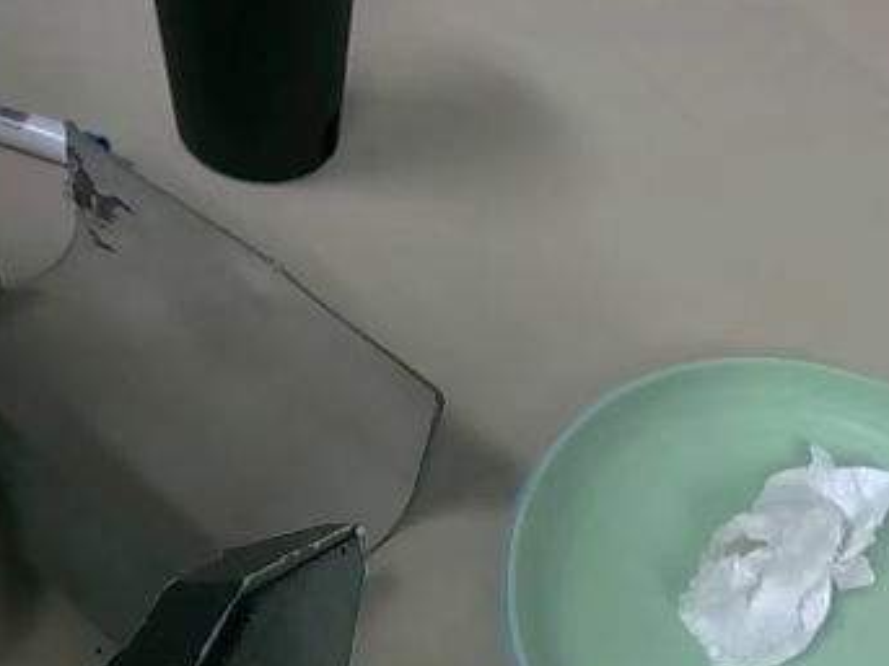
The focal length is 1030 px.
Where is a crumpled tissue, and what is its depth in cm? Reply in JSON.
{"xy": [794, 561], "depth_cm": 30.6}
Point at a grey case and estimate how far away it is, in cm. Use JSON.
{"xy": [211, 418], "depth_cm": 30.5}
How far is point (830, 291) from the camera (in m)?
0.41
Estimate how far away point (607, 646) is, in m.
0.28
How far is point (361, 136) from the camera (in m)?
0.40
